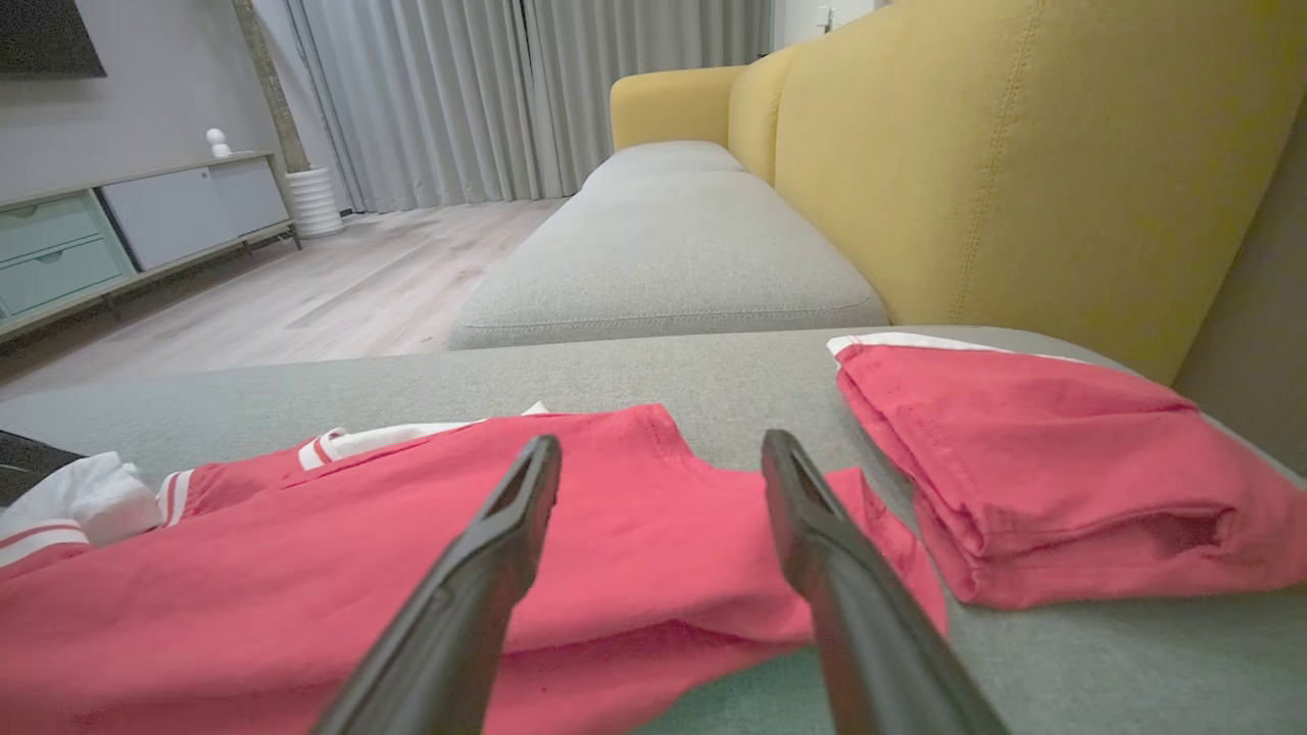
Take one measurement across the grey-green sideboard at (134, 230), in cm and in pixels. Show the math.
Actual span ≈ 38.4 cm
Endpoints: (121, 177), (148, 282)
Span in the image = sqrt((148 - 121)^2 + (282 - 177)^2) = 108 px
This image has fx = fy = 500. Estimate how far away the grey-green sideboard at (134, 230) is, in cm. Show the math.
Depth = focal length * actual span / span in the image = 500 * 38.4 / 108 = 177.8 cm
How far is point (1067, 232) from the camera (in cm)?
46.2
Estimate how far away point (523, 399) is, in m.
0.326
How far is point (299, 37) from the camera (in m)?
3.070
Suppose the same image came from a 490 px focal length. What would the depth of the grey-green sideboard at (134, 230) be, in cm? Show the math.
Depth = focal length * actual span / span in the image = 490 * 38.4 / 108 = 174.2 cm
